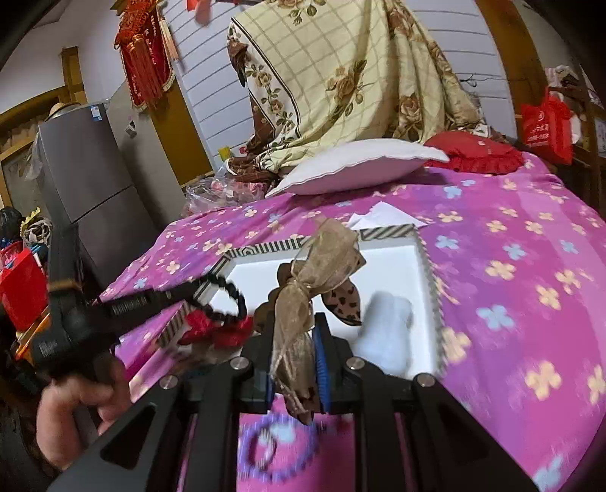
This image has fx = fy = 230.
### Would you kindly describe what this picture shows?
A black gripper is in front of a bed with a purple flowered cover, where a white tray with a striped rim holds a few soft items, with pillows, a folded floral blanket and a grey refrigerator behind.

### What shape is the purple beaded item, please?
A round ring

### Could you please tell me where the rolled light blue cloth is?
The rolled light blue cloth is in the white tray with the striped rim.

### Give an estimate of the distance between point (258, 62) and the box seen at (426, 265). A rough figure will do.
109 centimeters

